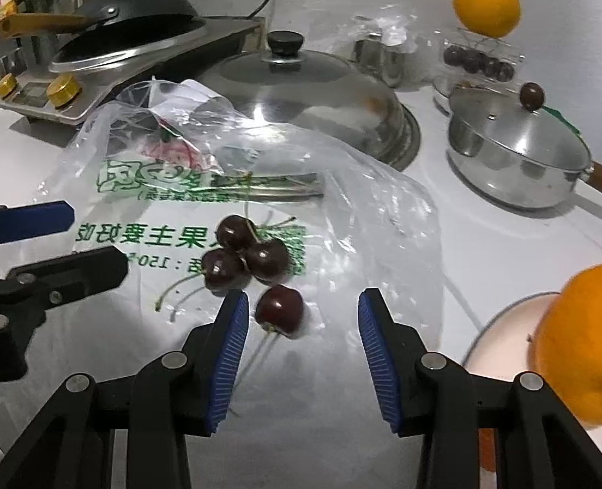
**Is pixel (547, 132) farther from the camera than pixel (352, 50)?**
No

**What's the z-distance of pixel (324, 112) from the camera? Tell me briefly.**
The camera sees pixel (324, 112) at a depth of 30.2 cm.

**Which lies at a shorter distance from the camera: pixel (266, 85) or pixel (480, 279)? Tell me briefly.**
Of pixel (266, 85) and pixel (480, 279), the shallower in depth is pixel (480, 279).

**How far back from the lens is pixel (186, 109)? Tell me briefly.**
Looking through the camera, pixel (186, 109) is about 25.2 cm away.

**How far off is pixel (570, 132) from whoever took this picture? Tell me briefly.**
The depth of pixel (570, 132) is 26.3 cm.

